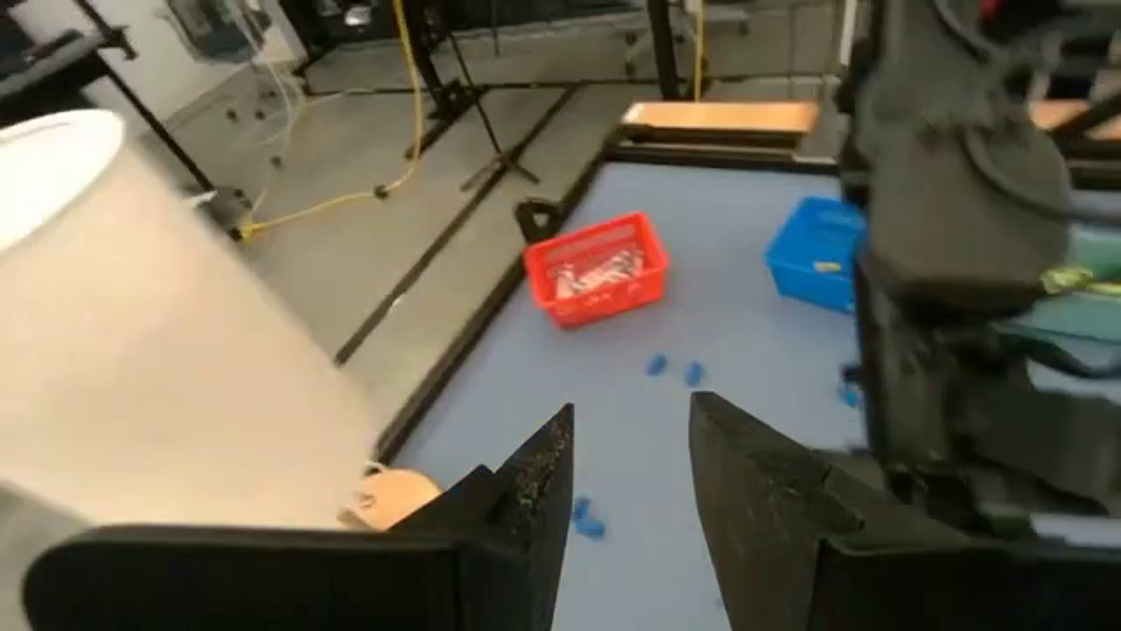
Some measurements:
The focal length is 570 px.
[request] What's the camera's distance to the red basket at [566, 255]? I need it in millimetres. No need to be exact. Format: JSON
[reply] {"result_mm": 710}
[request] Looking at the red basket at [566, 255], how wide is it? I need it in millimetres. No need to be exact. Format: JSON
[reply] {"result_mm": 156}
